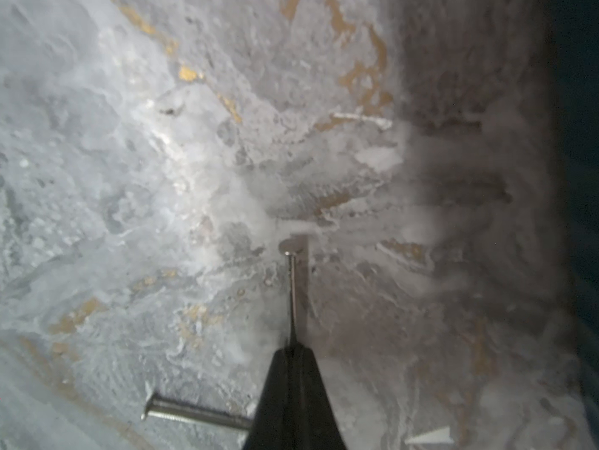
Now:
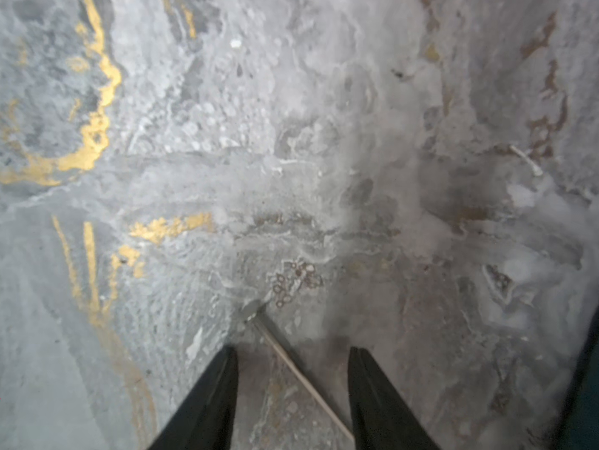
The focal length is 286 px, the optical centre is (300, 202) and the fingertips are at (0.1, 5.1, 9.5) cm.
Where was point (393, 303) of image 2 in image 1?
[299, 311]
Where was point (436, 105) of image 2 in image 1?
[224, 118]
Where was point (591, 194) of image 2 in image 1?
[475, 114]
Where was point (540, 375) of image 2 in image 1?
[523, 325]
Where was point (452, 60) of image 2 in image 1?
[212, 68]
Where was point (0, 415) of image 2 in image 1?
out of view
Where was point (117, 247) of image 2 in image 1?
[50, 345]
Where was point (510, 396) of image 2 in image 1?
[494, 355]
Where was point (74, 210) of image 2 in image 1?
[7, 331]
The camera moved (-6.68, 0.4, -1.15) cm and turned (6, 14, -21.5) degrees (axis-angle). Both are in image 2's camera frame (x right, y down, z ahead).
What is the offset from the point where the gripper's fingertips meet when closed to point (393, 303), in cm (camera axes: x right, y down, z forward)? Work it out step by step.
Match in image 1: (299, 311)
Lens distortion: small
Corrected for the turn = (299, 311) rotated by (-6, -14, 21.5) degrees = (177, 330)
Disparity in x = 177 - 393 = -216 px
Pixels from centre = 177 - 300 = -123 px
Depth = (focal length · move right - pixels from centre · move ahead) / disparity = (286 · (-6.68) - (-123) · (-1.15)) / (-216) = (-1910.48 - 141.45) / (-216) = -2051.93 / (-216) = 9.5 cm
Right of the camera ≈ 3.1 cm
Down from the camera ≈ 3.1 cm
From the fingertips = (right, down, depth) - fingertips = (3.1, 3.1, 9.5) - (0.1, 5.1, 9.5) = (3.0, -2.0, 0.0) cm
Would the fingertips close on that exact spot? maybe
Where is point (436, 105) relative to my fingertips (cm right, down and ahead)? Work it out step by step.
Match in image 1: (224, 118)
Lens distortion: small
Corrected for the turn = (224, 118) rotated by (-6, -14, 21.5) degrees = (182, 107)
Disparity in x = 182 - 436 = -254 px
Pixels from centre = 182 - 300 = -118 px
Depth = (focal length · move right - pixels from centre · move ahead) / disparity = (286 · (-6.68) - (-118) · (-1.15)) / (-254) = (-1910.48 - 135.7) / (-254) = -2046.18 / (-254) = 8.1 cm
Right of the camera ≈ 3.9 cm
Down from the camera ≈ -2.6 cm
From the fingertips = (right, down, depth) - fingertips = (3.9, -2.6, 8.1) - (0.1, 5.1, 9.5) = (3.8, -7.7, -1.4) cm
Would the fingertips close on that exact spot? no
